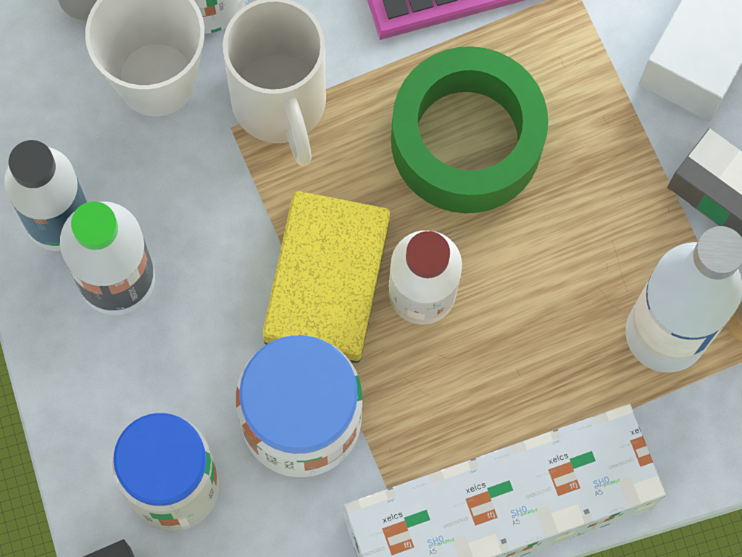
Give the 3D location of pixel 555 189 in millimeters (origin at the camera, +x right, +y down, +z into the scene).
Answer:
(136, -66, 1570)

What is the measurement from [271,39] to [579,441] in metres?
0.37

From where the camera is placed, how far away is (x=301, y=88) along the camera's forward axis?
1.48 meters

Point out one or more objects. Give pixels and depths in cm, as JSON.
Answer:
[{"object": "sponge", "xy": [327, 272], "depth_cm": 152.1}, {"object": "bottle", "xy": [424, 277], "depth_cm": 145.0}]

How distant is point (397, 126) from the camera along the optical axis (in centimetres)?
153.0

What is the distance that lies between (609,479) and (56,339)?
411 millimetres

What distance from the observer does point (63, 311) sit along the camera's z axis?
1543mm

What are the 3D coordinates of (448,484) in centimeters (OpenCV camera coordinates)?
(5.2, 14.0, 144.7)

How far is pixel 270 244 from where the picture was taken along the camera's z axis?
1.56 m

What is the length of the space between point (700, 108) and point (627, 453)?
0.28 metres

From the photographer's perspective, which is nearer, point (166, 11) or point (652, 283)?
point (652, 283)

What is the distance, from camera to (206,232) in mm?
1559

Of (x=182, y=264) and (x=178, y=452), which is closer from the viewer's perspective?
(x=178, y=452)

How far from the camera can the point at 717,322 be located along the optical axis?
55.13 inches

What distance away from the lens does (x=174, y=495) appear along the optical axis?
54.55 inches

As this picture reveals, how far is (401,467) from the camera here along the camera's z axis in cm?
151.8

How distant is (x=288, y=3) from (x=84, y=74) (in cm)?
19.1
